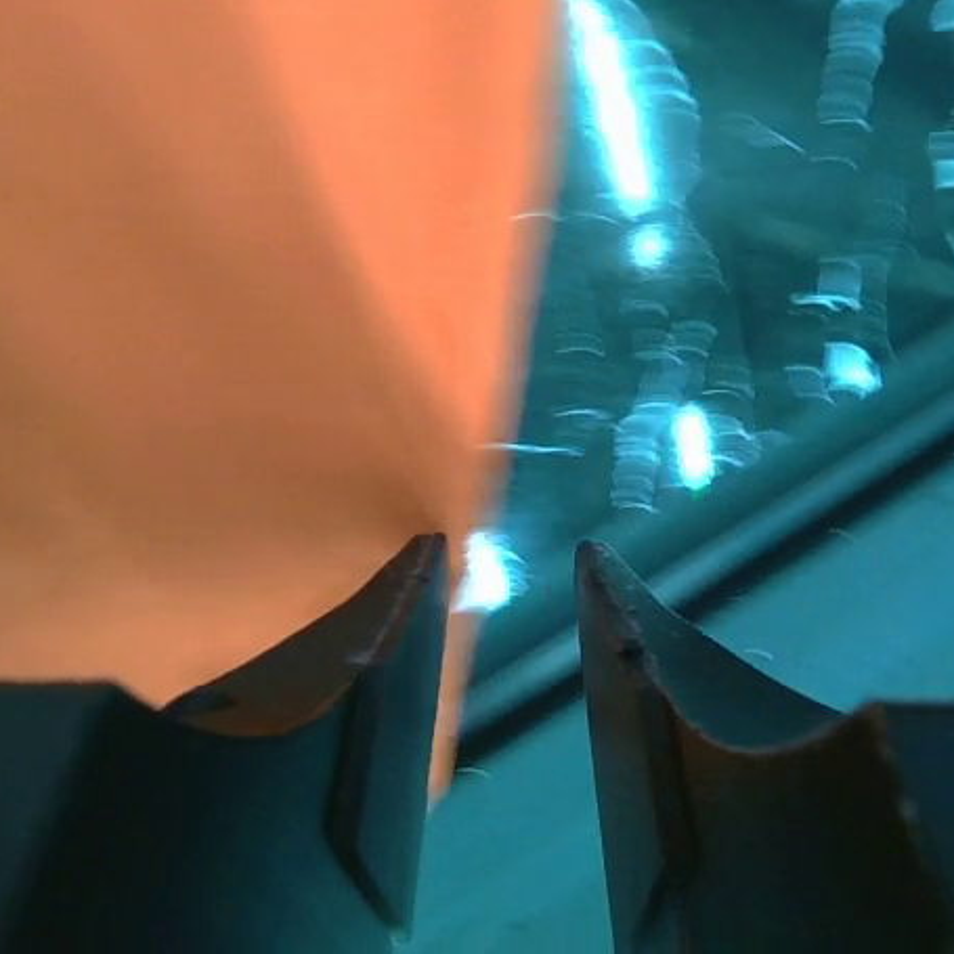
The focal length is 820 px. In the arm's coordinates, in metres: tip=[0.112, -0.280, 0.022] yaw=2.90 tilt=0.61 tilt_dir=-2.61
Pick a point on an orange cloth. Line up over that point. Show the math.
Orange cloth: at (193, 246)
Where the gripper would land: (475, 523)
Offset right in the image ≈ -0.044 m
Offset up in the image ≈ 0.057 m
Image right, in the arm's axes = (cos(yaw), sin(yaw)) = (cos(2.90), sin(2.90)) = (-0.971, 0.239)
Image up, in the arm's axes = (-sin(yaw), cos(yaw)) = (-0.239, -0.971)
Move = offset right * image right + offset up * image up = -0.044 * (-0.971, 0.239) + 0.057 * (-0.239, -0.971) = (0.029, -0.066) m
Goal = tip + move = (0.112, -0.280) + (0.029, -0.066) = (0.141, -0.346) m
Distance to move = sqrt(0.029^2 + (-0.066)^2) = 0.072 m
Already lined up (within 0.02 m)? 0.072 >= 0.02, so no
